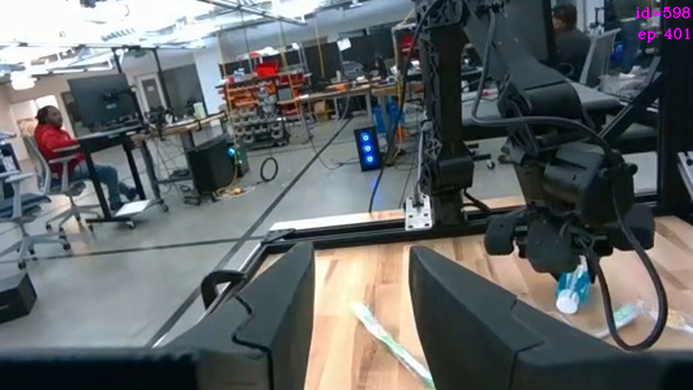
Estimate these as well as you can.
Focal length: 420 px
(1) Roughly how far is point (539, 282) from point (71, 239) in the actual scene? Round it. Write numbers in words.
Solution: Eleven feet
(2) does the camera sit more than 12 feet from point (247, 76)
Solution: Yes
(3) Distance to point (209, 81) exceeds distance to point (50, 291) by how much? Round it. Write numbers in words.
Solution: Eight feet
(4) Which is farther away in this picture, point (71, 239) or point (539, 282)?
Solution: Point (71, 239)
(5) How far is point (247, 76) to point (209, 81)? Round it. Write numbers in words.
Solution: Two feet
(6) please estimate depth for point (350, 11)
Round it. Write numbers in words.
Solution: Sixteen feet
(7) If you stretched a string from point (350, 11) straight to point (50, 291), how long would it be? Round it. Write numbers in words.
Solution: Thirteen feet
